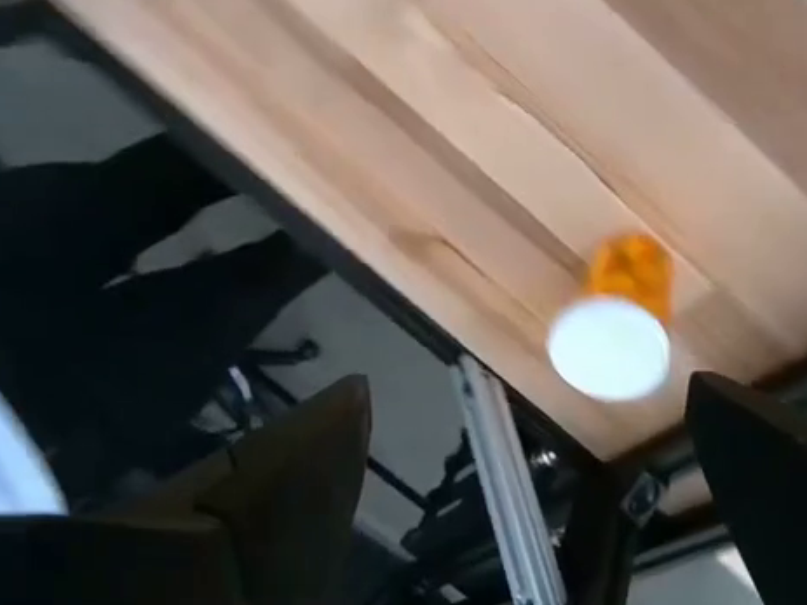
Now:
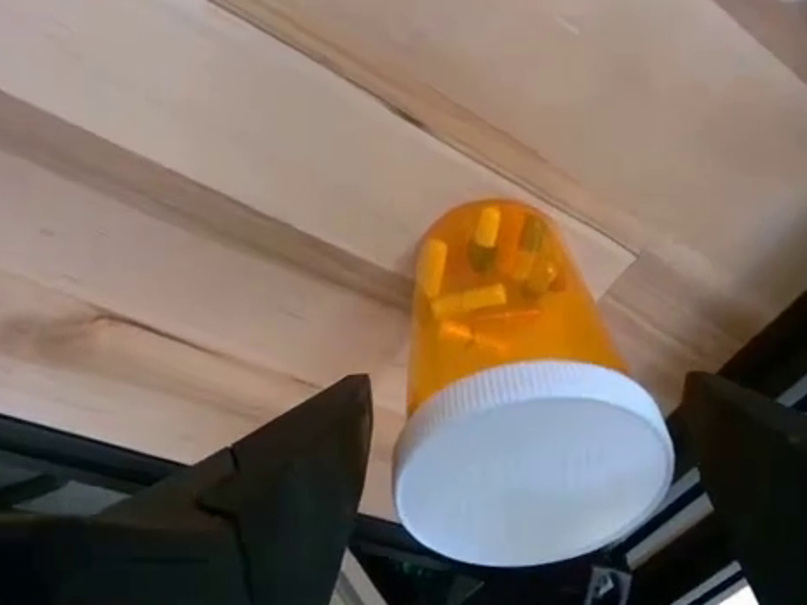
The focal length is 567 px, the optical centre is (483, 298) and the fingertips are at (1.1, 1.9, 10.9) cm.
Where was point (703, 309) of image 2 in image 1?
[753, 331]
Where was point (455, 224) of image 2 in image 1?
[615, 240]
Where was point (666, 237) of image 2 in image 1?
[736, 283]
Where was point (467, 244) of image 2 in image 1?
[621, 253]
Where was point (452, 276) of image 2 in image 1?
[609, 267]
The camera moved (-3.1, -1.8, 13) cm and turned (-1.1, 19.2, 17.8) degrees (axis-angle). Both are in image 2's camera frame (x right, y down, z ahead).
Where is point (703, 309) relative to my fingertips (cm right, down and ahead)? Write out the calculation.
Match in image 1: (753, 331)
Lens distortion: small
Corrected for the turn = (753, 331) rotated by (1.1, -19.2, -17.8) degrees = (544, 269)
Disparity in x = 544 - 703 = -159 px
Pixels from centre = 544 - 483 = 61 px
Depth = (focal length × move right - pixels from centre × move ahead) / disparity = (567 × (-3.1) - 61 × 13) / (-159) = (-1757.7 - 793) / (-159) = -2550.7 / (-159) = 16.0 cm
Right of the camera = (x - centre x) × depth / focal length = (703 - 483) × 16.0 / 567 = 6.2 cm
Down from the camera = (y - centre y) × depth / focal length = (309 - 298) × 16.0 / 567 = 0.3 cm
From the fingertips = (right, down, depth) - fingertips = (6.2, 0.3, 16.0) - (1.1, 1.9, 10.9) = (5.1, -1.6, 5.1) cm
Between the fingers? no
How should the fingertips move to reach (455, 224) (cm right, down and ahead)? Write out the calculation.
Match in image 1: (615, 240)
Lens distortion: small
Corrected for the turn = (615, 240) rotated by (1.1, -19.2, -17.8) degrees = (400, 222)
Disparity in x = 400 - 455 = -55 px
Pixels from centre = 400 - 483 = -83 px
Depth = (focal length × move right - pixels from centre × move ahead) / disparity = (567 × (-3.1) - (-83) × 13) / (-55) = (-1757.7 - (-1079)) / (-55) = -678.7 / (-55) = 12.3 cm
Right of the camera = (x - centre x) × depth / focal length = (455 - 483) × 12.3 / 567 = -0.6 cm
Down from the camera = (y - centre y) × depth / focal length = (224 - 298) × 12.3 / 567 = -1.6 cm
From the fingertips = (right, down, depth) - fingertips = (-0.6, -1.6, 12.3) - (1.1, 1.9, 10.9) = (-1.7, -3.5, 1.4) cm
Between the fingers? no
